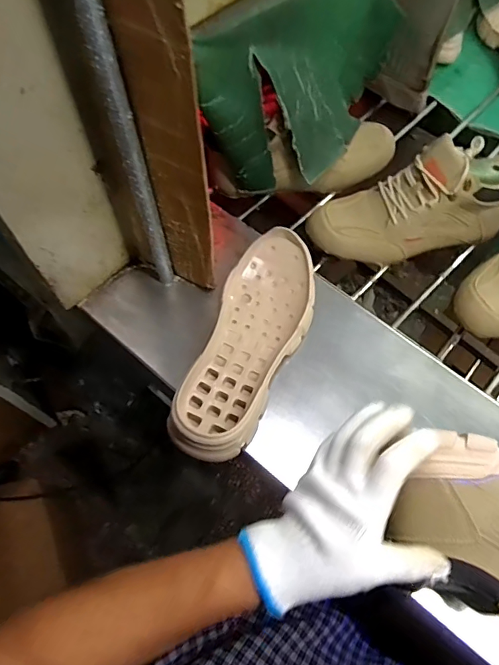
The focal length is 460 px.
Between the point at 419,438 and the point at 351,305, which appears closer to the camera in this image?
the point at 419,438

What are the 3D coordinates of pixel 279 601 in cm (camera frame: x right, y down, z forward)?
(2.3, 20.8, 35.0)

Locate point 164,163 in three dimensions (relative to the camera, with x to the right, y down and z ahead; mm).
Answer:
(-79, -159, 441)

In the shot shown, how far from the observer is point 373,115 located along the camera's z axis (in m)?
0.82

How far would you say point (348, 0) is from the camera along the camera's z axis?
1.991 ft

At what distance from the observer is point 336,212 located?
0.61 m

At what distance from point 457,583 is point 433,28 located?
0.73m

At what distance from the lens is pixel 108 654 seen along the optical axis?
34.5 cm

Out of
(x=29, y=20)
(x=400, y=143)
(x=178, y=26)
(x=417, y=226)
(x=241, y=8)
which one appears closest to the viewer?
(x=178, y=26)

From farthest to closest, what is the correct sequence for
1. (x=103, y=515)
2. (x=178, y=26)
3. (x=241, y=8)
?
1. (x=103, y=515)
2. (x=241, y=8)
3. (x=178, y=26)

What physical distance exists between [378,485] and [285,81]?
489 mm

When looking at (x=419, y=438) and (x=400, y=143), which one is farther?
(x=400, y=143)

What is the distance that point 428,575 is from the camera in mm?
363

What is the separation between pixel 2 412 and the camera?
1009 mm

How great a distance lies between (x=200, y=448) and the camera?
18.01 inches

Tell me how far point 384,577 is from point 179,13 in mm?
432

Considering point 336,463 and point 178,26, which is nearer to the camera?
point 178,26

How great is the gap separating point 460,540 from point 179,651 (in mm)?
323

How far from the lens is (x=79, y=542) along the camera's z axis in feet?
3.49

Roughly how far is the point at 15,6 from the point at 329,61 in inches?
17.30

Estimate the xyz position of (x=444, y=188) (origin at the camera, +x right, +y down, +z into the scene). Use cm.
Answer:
(24.6, -18.1, 57.0)

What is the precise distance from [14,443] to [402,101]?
1.05 metres

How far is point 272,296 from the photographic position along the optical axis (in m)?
0.57
